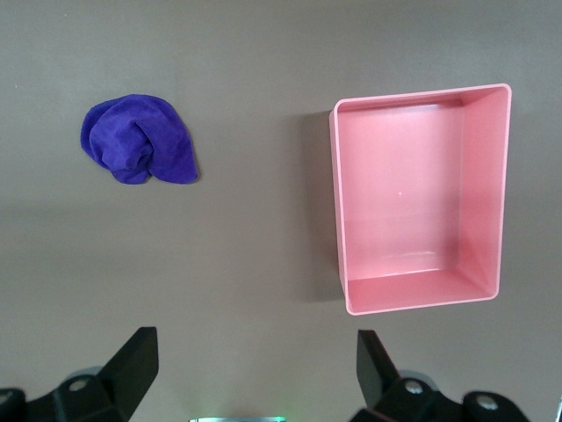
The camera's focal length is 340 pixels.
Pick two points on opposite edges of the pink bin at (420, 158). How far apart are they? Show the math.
Physical size ≈ 24.4 cm
Opposite edges: (336, 205), (503, 194)
Size in the image = √((503 − 336)² + (205 − 194)²) = 167 px
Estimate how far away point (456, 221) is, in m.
0.60
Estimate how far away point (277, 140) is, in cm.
55.4
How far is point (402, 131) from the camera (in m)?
0.56
